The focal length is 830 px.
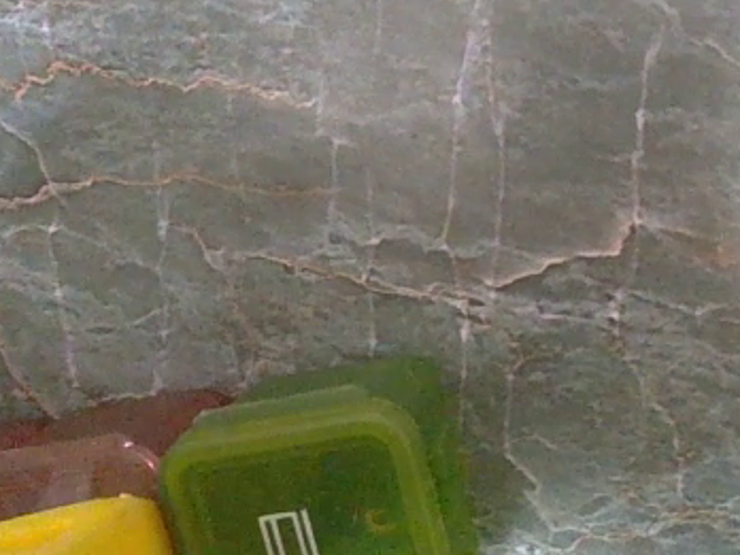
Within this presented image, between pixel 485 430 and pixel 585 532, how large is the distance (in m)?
0.019

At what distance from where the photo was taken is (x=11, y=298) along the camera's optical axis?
0.403 ft

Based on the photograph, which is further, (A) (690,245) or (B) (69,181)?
(B) (69,181)

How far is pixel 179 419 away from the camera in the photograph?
4.15 inches

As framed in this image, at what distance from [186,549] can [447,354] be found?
0.037m

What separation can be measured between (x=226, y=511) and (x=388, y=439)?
0.064 ft

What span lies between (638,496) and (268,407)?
0.048 m

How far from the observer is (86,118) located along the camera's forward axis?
0.113 m

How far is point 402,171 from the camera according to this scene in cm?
10.3

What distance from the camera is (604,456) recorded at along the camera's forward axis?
4.10 inches

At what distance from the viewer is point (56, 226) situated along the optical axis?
11.8 centimetres

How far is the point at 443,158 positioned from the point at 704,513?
55 millimetres

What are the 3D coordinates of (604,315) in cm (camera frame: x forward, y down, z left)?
(10.0, 0.5, -2.9)

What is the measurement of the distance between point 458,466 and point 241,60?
0.189 feet

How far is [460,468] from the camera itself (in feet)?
0.348

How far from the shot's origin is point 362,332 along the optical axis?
4.30 inches

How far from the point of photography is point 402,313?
10.7cm

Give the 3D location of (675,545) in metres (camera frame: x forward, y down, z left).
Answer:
(0.104, 0.034, -0.039)

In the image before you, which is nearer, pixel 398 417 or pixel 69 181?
pixel 398 417

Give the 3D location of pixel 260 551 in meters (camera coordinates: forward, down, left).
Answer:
(0.092, 0.029, 0.011)

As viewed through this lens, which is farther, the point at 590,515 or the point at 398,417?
the point at 590,515
